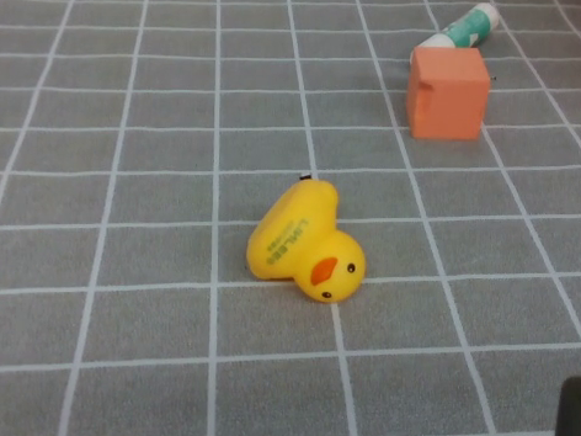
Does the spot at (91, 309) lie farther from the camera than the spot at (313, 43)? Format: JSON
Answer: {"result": false}
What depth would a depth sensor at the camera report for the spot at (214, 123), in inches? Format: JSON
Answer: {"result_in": 16.0}
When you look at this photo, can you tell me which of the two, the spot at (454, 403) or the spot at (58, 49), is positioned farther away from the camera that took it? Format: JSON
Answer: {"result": "spot at (58, 49)"}
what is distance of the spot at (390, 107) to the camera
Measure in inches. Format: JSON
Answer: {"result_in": 16.8}
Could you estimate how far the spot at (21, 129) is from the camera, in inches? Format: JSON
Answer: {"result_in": 15.6}
